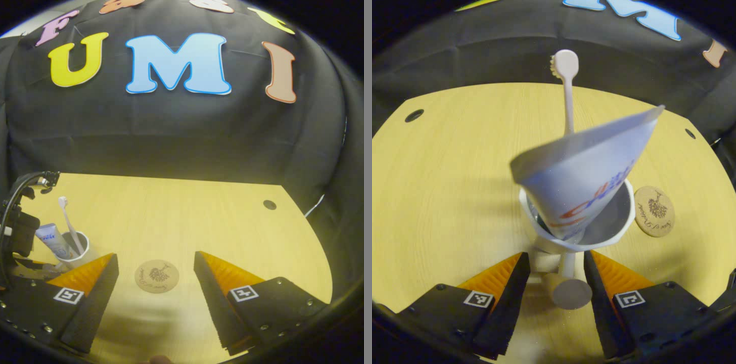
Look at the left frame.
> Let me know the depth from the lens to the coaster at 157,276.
Around 11 inches.
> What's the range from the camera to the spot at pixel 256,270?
Around 12 inches.
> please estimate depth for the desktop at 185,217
Around 18 inches.
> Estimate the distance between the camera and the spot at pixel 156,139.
Around 22 inches.
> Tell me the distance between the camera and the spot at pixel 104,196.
Around 20 inches.
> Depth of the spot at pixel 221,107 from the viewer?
Around 19 inches.
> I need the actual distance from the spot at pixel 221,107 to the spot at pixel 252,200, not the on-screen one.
Around 15 inches.
